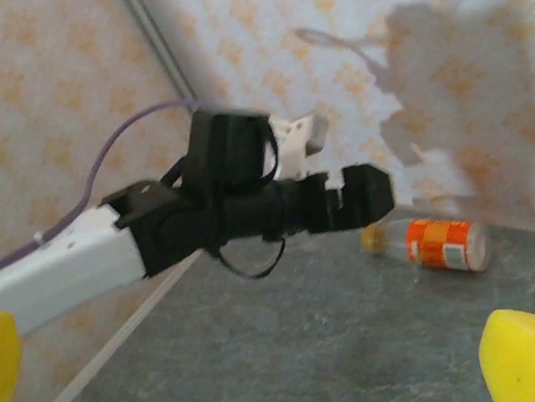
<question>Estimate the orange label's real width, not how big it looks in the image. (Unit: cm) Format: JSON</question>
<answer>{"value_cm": 7.1}</answer>
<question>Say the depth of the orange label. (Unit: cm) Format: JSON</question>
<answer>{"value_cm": 56.4}</answer>
